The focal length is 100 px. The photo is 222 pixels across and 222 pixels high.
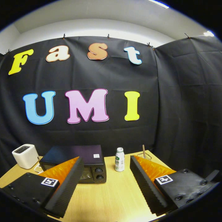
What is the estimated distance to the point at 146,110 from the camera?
104.7 cm

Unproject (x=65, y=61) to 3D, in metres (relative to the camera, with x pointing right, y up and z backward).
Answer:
(-0.449, 0.575, -0.831)

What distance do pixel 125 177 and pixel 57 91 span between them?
3.043 ft

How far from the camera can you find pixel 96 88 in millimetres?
910

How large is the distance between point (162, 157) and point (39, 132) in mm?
1355

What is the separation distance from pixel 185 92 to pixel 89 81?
0.976 metres

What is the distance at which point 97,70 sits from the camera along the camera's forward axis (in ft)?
3.027

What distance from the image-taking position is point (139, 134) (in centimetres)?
101.3

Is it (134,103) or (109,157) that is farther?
(134,103)

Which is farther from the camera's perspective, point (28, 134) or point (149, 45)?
point (149, 45)

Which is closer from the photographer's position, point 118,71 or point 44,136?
point 44,136

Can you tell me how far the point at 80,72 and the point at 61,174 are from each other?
0.968 metres

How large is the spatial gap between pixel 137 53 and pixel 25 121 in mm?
1542

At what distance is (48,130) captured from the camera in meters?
0.778

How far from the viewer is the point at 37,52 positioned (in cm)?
73.2

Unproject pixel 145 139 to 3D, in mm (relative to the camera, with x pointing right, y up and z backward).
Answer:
(389, -359, -1038)

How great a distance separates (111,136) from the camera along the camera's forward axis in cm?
92.5

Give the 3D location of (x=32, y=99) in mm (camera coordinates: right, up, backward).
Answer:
(-731, 132, -739)

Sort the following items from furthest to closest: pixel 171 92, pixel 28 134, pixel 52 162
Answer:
pixel 171 92
pixel 28 134
pixel 52 162

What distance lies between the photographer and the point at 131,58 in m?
1.058

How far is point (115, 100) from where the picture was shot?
950 millimetres

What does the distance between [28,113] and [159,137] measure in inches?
56.14

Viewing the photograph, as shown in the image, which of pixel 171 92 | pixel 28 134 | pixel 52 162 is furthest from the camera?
pixel 171 92
